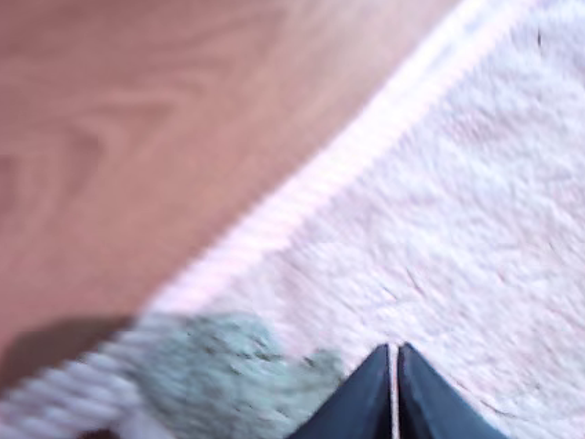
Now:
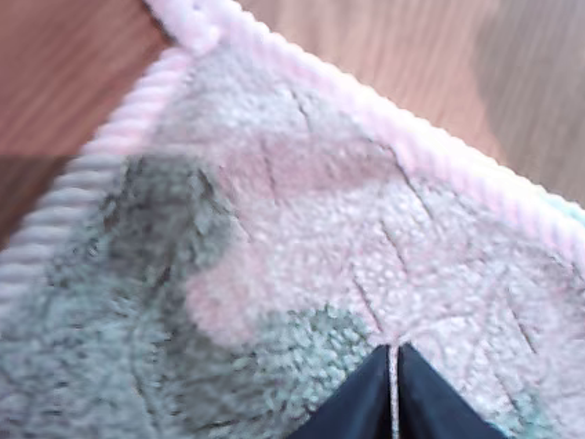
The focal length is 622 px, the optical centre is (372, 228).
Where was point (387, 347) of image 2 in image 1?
on the gripper
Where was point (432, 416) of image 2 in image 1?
on the gripper
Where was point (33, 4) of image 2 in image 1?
out of view
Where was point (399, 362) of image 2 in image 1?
on the gripper
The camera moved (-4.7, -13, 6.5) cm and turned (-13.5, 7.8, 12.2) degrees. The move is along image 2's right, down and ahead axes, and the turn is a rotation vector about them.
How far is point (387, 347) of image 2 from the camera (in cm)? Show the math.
Match in image 1: it moves with the camera, so can't triangulate
Estimated depth ≈ 13.0 cm
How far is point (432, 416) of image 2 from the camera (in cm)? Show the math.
Match in image 1: it moves with the camera, so can't triangulate
Estimated depth ≈ 9.8 cm
